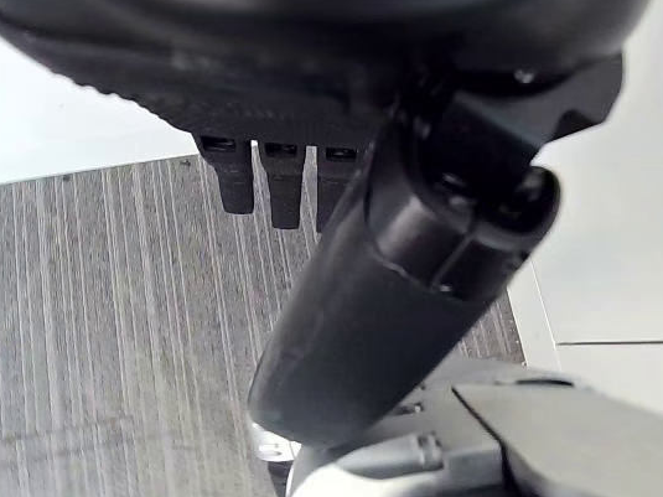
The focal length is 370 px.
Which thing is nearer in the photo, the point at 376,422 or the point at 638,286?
the point at 376,422

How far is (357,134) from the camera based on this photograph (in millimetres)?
65

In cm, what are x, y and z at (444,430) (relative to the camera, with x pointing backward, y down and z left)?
(-6.8, 3.4, -2.1)

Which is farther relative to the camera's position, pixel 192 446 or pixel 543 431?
pixel 192 446

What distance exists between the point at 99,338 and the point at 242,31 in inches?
28.97

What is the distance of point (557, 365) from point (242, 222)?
0.56 metres

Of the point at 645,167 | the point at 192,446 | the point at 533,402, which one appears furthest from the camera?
the point at 192,446

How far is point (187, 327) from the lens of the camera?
649 mm

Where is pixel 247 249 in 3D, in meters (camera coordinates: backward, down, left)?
(-0.676, 0.003, 0.152)

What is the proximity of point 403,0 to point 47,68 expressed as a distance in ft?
0.17

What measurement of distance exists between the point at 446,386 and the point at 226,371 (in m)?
0.61

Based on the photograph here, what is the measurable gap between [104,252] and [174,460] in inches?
14.75

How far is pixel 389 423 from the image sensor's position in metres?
0.07

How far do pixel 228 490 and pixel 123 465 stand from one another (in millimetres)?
175

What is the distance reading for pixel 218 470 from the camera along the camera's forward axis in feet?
1.97

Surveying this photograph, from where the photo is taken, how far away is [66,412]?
0.62 meters

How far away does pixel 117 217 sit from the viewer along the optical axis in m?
0.69

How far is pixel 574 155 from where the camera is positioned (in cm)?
42.8

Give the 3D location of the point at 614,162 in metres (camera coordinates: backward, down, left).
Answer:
(-0.369, -0.085, -0.282)

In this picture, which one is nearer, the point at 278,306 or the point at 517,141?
the point at 517,141

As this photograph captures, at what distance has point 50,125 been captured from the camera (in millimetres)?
515

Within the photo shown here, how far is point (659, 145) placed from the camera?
0.31m

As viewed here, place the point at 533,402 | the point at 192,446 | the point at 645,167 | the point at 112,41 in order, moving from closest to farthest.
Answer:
the point at 112,41
the point at 533,402
the point at 645,167
the point at 192,446
